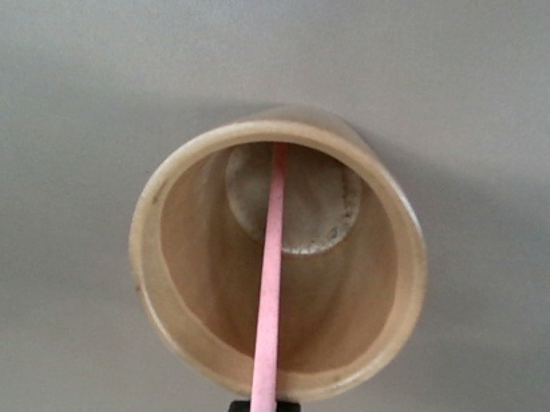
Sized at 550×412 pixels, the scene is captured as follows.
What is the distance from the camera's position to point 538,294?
266 millimetres

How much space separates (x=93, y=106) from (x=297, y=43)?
10.6 cm

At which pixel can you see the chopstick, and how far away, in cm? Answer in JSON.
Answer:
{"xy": [269, 311], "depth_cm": 16.6}

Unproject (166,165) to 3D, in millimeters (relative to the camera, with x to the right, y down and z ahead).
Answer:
(-29, -11, 141)

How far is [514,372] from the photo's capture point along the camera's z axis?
278 millimetres

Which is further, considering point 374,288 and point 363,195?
point 363,195

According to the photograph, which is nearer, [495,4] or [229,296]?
[229,296]

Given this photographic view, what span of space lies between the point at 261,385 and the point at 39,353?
0.211 meters

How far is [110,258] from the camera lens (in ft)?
0.936

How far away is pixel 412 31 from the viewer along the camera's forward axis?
0.243 metres

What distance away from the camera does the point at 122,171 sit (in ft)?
0.896

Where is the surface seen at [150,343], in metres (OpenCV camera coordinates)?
(-0.071, 0.079, 0.295)

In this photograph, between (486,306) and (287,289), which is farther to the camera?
(486,306)

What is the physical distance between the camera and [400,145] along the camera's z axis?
256 millimetres

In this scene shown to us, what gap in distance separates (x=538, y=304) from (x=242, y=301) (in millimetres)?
170

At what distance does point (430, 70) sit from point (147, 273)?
169mm

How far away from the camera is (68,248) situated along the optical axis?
28.6cm

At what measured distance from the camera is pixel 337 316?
19.1 centimetres
